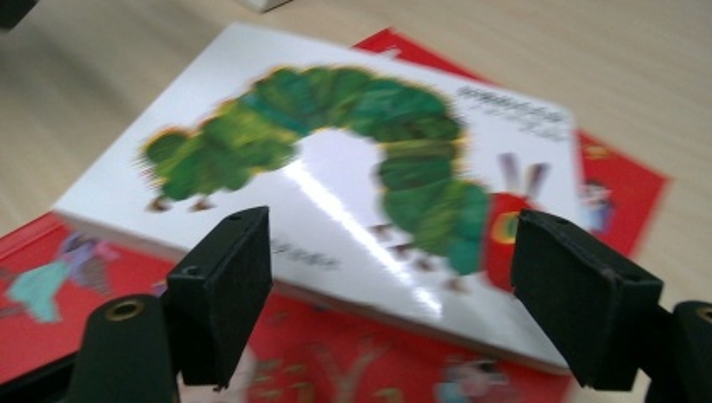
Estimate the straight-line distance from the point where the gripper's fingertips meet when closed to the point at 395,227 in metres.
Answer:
0.006

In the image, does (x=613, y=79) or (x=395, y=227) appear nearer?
(x=395, y=227)

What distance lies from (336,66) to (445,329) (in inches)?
5.03

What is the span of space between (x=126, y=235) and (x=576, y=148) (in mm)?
195

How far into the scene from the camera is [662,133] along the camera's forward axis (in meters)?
0.21

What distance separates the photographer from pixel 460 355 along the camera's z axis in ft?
0.38

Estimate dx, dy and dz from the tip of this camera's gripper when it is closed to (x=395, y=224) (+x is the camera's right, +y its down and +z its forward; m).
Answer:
(0.004, 0.001, 0.005)

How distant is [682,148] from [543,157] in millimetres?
113

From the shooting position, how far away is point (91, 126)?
0.18 m

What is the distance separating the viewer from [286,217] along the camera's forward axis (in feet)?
0.37

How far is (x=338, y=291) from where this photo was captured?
0.11m

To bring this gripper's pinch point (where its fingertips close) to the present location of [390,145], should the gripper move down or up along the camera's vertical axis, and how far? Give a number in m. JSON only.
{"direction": "up", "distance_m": 0.029}

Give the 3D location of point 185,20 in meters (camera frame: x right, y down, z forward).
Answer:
(-0.111, -0.118, 0.238)

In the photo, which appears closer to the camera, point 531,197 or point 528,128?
point 531,197

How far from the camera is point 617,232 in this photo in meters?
0.15

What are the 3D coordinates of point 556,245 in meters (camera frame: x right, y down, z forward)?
(0.040, 0.009, 0.072)

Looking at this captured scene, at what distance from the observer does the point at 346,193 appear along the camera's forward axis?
0.405 feet

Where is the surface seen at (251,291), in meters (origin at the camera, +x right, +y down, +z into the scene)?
(-0.022, 0.019, 0.078)

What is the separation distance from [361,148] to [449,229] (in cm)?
4.5

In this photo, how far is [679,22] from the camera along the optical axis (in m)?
0.30

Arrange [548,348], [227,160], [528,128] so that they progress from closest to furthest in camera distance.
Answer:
[548,348] → [227,160] → [528,128]

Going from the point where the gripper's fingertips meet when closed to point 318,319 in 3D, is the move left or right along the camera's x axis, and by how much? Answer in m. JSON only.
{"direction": "left", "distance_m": 0.021}

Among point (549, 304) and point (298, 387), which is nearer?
point (549, 304)

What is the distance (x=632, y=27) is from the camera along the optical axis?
285 millimetres

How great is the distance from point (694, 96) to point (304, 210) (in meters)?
0.27

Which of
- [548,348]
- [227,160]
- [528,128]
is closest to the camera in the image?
[548,348]

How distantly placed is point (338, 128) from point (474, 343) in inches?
3.64
